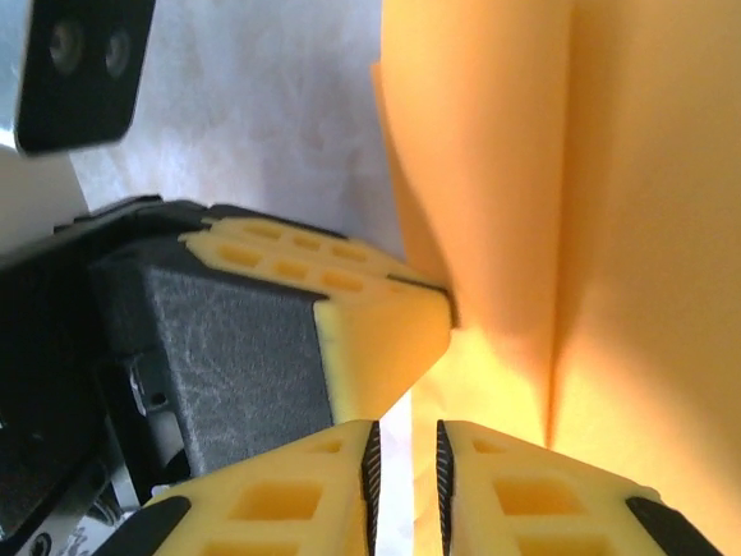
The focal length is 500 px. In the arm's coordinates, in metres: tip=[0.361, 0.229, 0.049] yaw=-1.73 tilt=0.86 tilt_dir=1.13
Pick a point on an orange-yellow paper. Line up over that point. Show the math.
Orange-yellow paper: at (475, 12)
Going straight down, the gripper lands at: (528, 379)
Gap right in the picture ~ -0.009 m
Gap up in the picture ~ 0.079 m
Picture right, in the arm's axes = (cos(yaw), sin(yaw)) = (cos(-1.73), sin(-1.73)) = (-0.159, -0.987)
Picture up, in the arm's axes = (-sin(yaw), cos(yaw)) = (0.987, -0.159)
Move = gap right * picture right + gap up * picture up = -0.009 * (-0.159, -0.987) + 0.079 * (0.987, -0.159) = (0.079, -0.004) m
Goal = tip + move = (0.361, 0.229) + (0.079, -0.004) = (0.440, 0.225) m
Length of the move = sqrt(0.079**2 + (-0.004)**2) = 0.079 m
Lined up to begin with (within 0.02 m)? 0.079 >= 0.02, so no
